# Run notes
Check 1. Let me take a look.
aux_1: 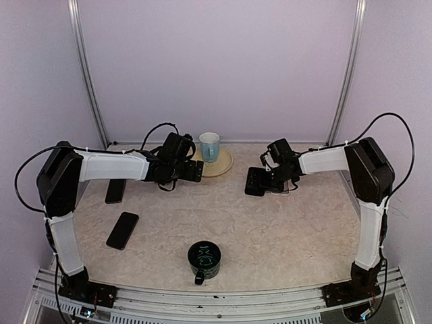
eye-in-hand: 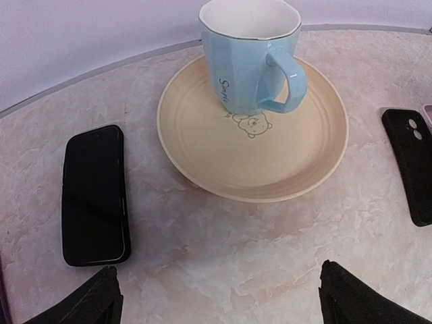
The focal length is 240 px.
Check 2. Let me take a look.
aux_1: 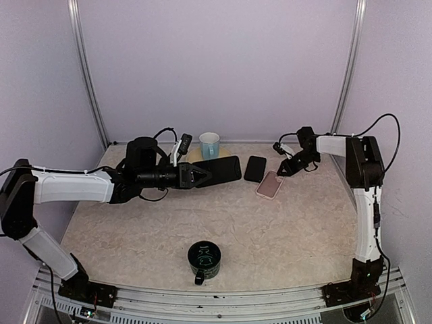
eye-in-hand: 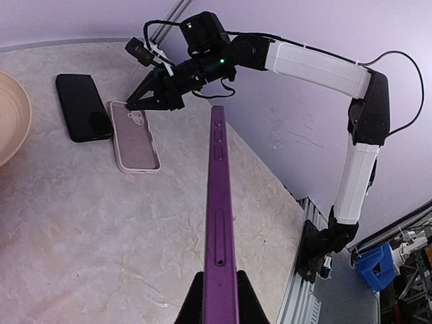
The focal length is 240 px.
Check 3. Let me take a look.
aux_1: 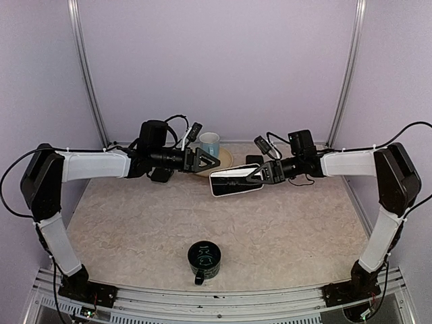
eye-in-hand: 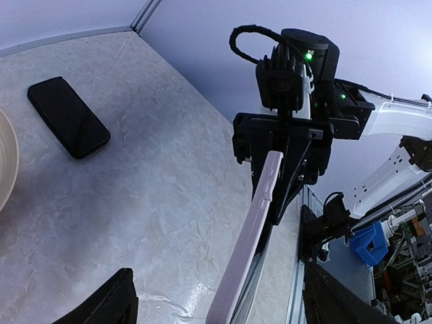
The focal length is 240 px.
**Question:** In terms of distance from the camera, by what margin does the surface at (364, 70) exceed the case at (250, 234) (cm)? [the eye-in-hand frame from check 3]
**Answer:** 39.8 centimetres

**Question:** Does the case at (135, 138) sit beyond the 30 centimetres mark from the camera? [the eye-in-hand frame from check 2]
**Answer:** yes

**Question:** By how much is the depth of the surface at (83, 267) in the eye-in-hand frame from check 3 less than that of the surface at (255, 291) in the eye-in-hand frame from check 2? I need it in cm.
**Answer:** 15.0 centimetres

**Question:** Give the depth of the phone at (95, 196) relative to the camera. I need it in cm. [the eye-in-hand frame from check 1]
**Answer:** 21.6 centimetres

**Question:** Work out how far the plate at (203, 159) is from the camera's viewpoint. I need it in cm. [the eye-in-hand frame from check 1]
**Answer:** 23.6 centimetres

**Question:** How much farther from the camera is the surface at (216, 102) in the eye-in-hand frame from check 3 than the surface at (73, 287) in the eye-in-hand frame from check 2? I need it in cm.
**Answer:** 51.3 centimetres

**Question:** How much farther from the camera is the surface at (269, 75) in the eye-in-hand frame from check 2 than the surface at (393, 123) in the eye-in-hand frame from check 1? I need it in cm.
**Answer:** 40.3 centimetres

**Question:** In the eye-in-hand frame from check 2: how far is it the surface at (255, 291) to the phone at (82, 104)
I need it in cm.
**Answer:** 43.5 centimetres

